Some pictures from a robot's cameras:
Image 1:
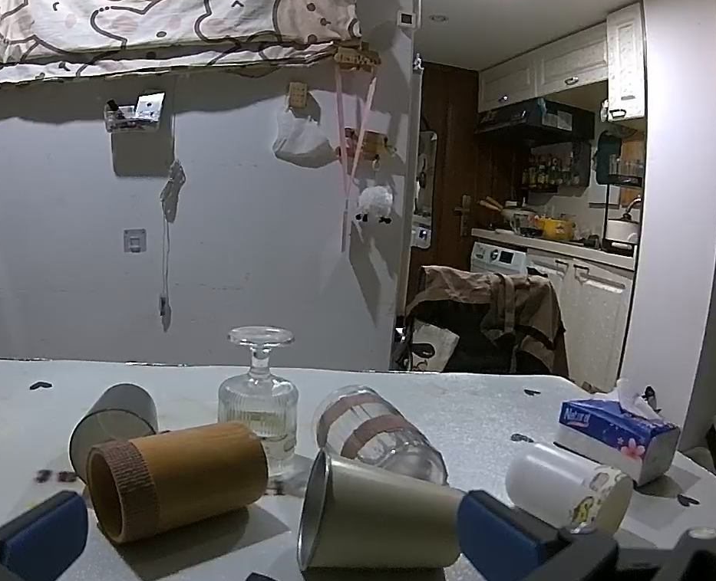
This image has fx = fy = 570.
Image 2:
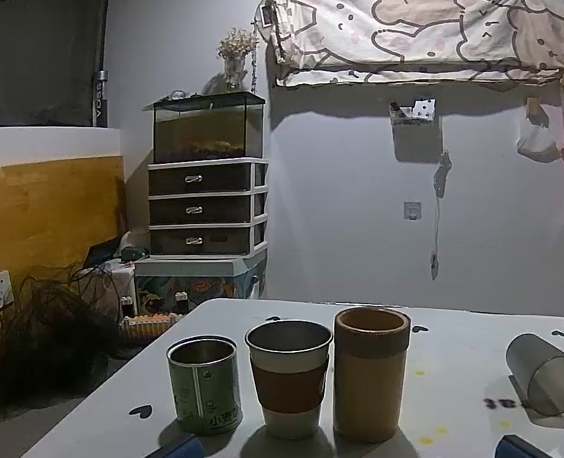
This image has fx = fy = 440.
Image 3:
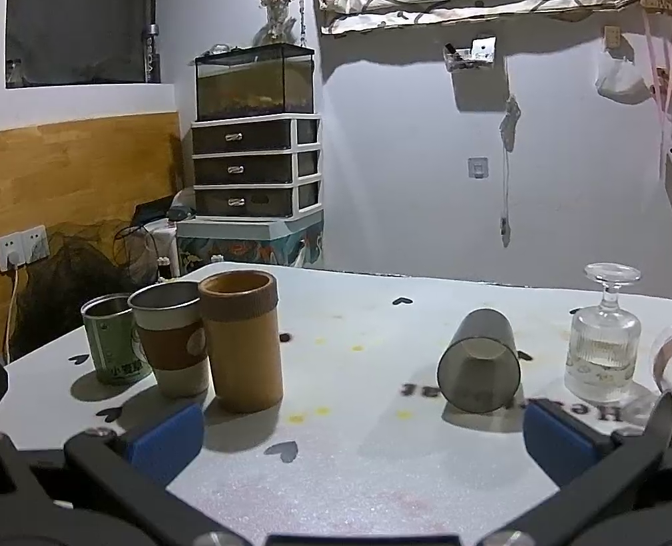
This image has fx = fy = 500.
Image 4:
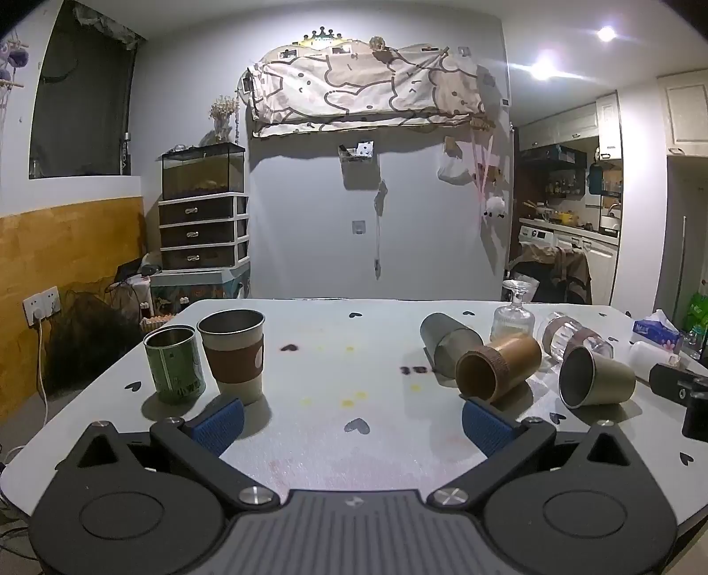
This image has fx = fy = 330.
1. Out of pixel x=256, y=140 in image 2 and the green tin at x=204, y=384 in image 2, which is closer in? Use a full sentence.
Comparing how far pixel x=256, y=140 in image 2 and the green tin at x=204, y=384 in image 2 are from the camera, the nearer is the green tin at x=204, y=384 in image 2.
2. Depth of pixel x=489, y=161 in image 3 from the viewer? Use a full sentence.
Pixel x=489, y=161 in image 3 has a depth from the camera of 124 cm.
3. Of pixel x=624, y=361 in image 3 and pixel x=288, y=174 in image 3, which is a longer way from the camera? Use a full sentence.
Of the two, pixel x=624, y=361 in image 3 and pixel x=288, y=174 in image 3, the farther is pixel x=288, y=174 in image 3.
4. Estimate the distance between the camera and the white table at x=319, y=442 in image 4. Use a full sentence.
The white table at x=319, y=442 in image 4 has a depth from the camera of 32 cm.
